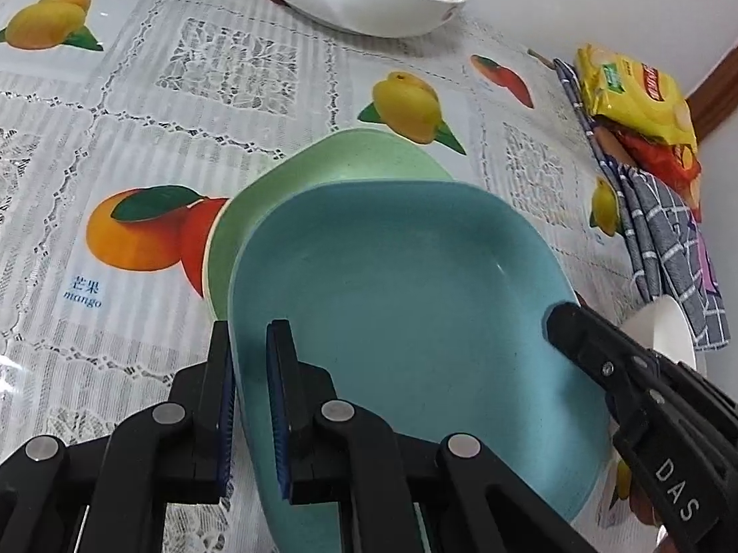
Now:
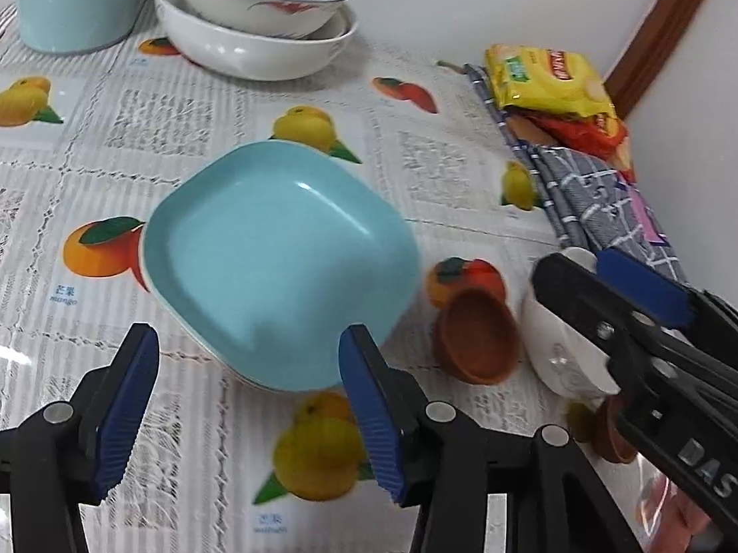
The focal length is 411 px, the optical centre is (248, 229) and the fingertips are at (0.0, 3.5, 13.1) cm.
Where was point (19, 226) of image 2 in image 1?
[29, 185]
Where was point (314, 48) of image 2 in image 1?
[428, 5]
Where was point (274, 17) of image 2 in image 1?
out of view
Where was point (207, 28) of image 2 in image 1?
out of view
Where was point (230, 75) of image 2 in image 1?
[318, 20]
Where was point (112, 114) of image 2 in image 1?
[168, 46]
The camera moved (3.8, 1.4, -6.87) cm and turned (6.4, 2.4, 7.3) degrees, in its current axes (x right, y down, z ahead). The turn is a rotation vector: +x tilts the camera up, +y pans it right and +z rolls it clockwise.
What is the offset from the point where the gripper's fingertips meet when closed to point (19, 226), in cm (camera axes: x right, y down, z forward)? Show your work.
In image 1: (29, 185)
Lens distortion: noticeable, but triangulation still works here
With the camera's turn undone = (29, 185) rotated by (-6.4, -2.4, -7.3) degrees = (6, 260)
Shift in y = 260 - 226 = 34 px
Pixels from centre = 260 - 229 = 31 px
Depth = (focal length * move down - pixels from centre * move ahead) / shift = (411 * 1.4 - 31 * (-6.87)) / 34 = (575.4 - (-212.97)) / 34 = 788.37 / 34 = 23.2 cm
Right of the camera ≈ -14.5 cm
Down from the camera ≈ -0.2 cm
Offset = (right, down, depth) - fingertips = (-14.5, -0.2, 23.2) - (0.0, 3.5, 13.1) = (-14.5, -3.7, 10.1) cm
Between the fingers? no
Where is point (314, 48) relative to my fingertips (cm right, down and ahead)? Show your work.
In image 1: (428, 5)
Lens distortion: too large to triangulate
Estimated depth ≈ 30.5 cm
Right of the camera ≈ 5.3 cm
Down from the camera ≈ -14.7 cm
Offset = (right, down, depth) - fingertips = (5.3, -14.7, 30.5) - (0.0, 3.5, 13.1) = (5.3, -18.2, 17.4) cm
Between the fingers? no
